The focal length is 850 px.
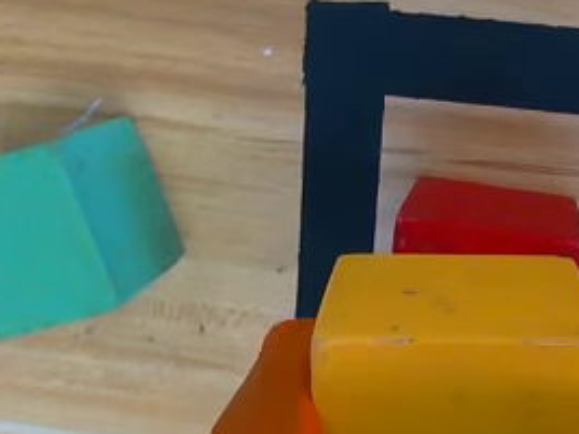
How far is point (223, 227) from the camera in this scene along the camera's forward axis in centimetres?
23.2

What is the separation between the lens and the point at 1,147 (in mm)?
242

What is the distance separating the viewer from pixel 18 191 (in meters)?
0.197

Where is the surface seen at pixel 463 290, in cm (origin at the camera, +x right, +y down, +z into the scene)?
(2.6, 1.1, 12.6)

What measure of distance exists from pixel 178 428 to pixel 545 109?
0.139 m

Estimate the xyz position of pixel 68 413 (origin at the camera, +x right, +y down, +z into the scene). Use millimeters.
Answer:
(-65, 59, 260)

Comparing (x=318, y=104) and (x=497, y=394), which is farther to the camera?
(x=318, y=104)

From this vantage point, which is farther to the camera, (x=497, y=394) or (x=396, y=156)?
(x=396, y=156)

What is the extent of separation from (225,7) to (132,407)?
0.384 feet

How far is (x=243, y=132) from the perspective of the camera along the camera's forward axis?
22.3 cm

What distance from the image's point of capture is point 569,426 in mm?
112

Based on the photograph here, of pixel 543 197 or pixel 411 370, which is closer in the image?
pixel 411 370

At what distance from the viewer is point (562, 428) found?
11.2 cm

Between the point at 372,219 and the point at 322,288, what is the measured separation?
0.078ft

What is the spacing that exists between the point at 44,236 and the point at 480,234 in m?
0.097

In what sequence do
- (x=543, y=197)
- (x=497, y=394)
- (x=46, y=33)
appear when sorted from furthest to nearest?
(x=46, y=33)
(x=543, y=197)
(x=497, y=394)

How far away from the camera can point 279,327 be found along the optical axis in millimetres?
138

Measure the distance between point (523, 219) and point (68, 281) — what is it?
10.3 cm

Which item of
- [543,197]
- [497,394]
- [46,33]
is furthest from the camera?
[46,33]

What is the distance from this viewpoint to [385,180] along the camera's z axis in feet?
0.711

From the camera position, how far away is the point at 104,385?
10.01 inches

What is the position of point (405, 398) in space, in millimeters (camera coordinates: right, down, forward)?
(16, 25, 114)

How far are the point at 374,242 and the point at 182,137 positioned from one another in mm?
57
